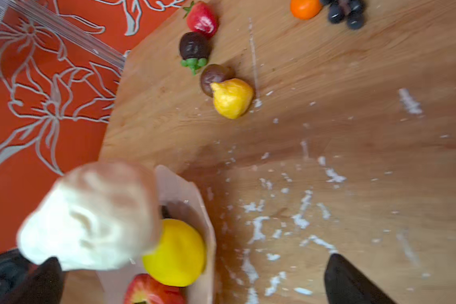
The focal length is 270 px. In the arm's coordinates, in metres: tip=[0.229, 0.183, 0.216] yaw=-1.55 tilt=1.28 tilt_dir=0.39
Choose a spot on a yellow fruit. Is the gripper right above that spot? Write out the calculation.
Yellow fruit: pixel (175, 263)
Where the gripper would land: (401, 296)
Error right in the picture ≈ -0.185 m
Error up in the picture ≈ 0.038 m
Picture right, in the arm's axes = (cos(yaw), sin(yaw)) = (cos(-1.55), sin(-1.55)) = (0.021, -1.000)
Picture up, in the arm's axes = (-sin(yaw), cos(yaw)) = (1.000, 0.021)
Move = error right × picture right + error up × picture up = -0.185 × (0.021, -1.000) + 0.038 × (1.000, 0.021) = (0.034, 0.186) m
New position = tip + move = (0.229, 0.183) + (0.034, 0.186) = (0.263, 0.369) m
Distance to move = √(0.034² + 0.186²) = 0.189 m
Lined up (within 0.02 m)? 0.189 ≥ 0.02, so no
